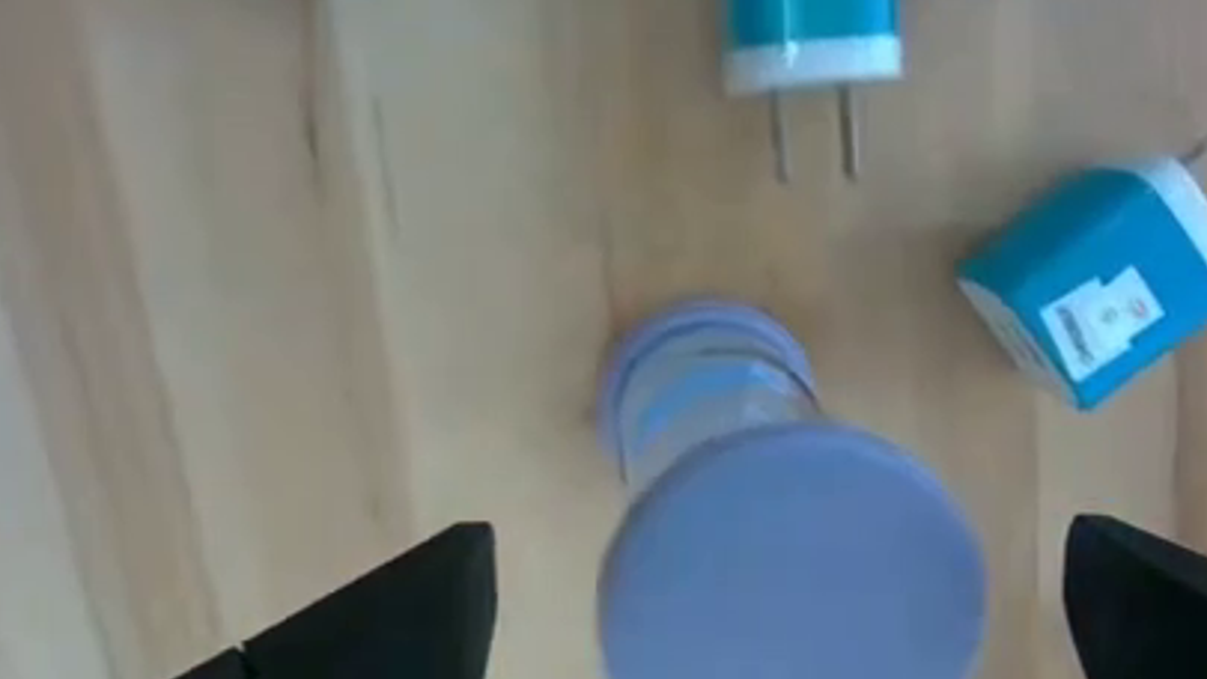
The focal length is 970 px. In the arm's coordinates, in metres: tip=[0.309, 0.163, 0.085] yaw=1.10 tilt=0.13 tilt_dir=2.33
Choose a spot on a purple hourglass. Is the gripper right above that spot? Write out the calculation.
Purple hourglass: at (788, 594)
Spot straight below the gripper: (804, 570)
Error right in the image ~ -0.002 m
Error up in the image ~ -0.002 m
Image right, in the arm's axes = (cos(yaw), sin(yaw)) = (cos(1.10), sin(1.10)) = (0.454, 0.891)
Image up, in the arm's axes = (-sin(yaw), cos(yaw)) = (-0.891, 0.454)
Move = error right * image right + error up * image up = -0.002 * (0.454, 0.891) + (-0.002) * (-0.891, 0.454) = (0.001, -0.003) m
New position = tip + move = (0.309, 0.163) + (0.001, -0.003) = (0.310, 0.160) m
Distance to move = sqrt(0.001**2 + (-0.003)**2) = 0.003 m
Lined up (within 0.02 m)? 0.003 < 0.02, so yes
